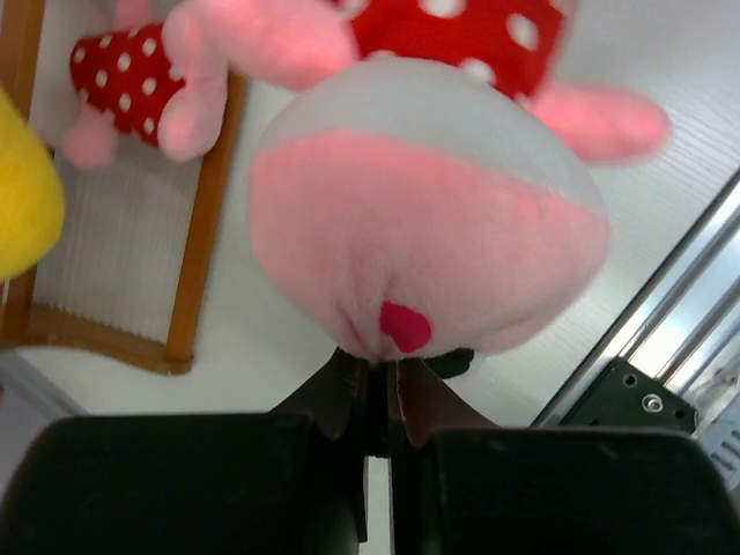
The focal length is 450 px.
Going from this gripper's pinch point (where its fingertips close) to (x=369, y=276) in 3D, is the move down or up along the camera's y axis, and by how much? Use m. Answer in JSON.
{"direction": "up", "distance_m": 0.019}

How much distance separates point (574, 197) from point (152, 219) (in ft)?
1.251

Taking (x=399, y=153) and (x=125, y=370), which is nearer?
(x=399, y=153)

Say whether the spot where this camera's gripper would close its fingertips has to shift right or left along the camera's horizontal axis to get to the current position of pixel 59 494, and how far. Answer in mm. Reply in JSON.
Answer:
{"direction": "left", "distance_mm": 23}

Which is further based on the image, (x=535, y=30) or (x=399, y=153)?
(x=535, y=30)

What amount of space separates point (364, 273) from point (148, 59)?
28.5 centimetres

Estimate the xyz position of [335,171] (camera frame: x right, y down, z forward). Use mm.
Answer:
(-7, -20, 84)

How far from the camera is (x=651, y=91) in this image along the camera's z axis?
0.313 meters

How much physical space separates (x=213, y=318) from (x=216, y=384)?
0.191 ft

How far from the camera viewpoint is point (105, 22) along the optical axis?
31.5 centimetres

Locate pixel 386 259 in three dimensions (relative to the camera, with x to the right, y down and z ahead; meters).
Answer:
(0.002, -0.004, 0.086)

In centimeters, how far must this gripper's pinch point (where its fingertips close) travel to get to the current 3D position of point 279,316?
24.2

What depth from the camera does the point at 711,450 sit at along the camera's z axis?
32.0 cm

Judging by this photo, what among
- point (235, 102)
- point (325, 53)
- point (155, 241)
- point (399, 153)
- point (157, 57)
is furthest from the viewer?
point (155, 241)

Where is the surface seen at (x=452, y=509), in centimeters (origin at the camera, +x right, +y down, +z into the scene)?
(0.5, 1.6, 3.0)

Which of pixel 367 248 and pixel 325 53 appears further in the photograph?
pixel 325 53

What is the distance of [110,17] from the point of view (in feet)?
1.046

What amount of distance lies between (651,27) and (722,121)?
82mm

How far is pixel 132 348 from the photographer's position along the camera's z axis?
37.2 cm

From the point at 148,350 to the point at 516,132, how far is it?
1.225ft

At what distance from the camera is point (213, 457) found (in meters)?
0.033

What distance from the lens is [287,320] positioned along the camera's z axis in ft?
1.233

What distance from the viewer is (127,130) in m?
0.310

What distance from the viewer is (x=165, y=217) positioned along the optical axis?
0.386m

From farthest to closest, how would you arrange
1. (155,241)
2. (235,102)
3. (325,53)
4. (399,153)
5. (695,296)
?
1. (155,241)
2. (235,102)
3. (695,296)
4. (325,53)
5. (399,153)

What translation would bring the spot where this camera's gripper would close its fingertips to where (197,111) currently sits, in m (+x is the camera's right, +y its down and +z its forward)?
(-0.119, -0.129, 0.147)

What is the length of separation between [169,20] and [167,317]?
0.233 metres
